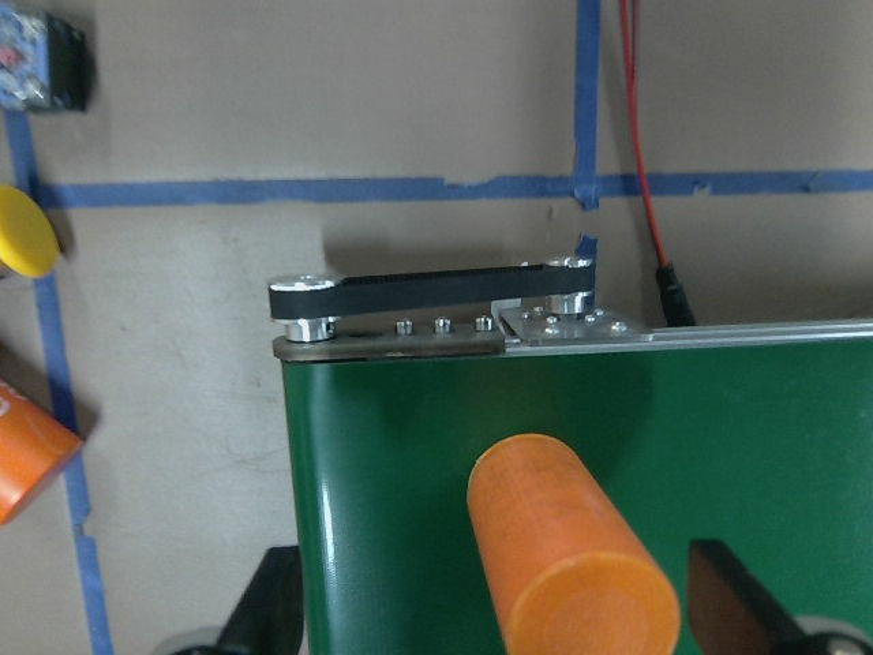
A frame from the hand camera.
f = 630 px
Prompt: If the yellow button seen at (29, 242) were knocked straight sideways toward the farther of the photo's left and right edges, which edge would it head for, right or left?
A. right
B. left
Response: A. right

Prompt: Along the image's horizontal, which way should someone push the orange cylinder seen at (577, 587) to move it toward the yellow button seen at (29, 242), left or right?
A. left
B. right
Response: A. left

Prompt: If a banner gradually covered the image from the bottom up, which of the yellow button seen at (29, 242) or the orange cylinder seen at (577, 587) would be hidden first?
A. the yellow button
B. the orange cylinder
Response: B. the orange cylinder

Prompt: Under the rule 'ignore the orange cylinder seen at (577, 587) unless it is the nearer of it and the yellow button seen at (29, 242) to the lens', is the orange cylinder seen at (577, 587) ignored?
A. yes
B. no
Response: B. no

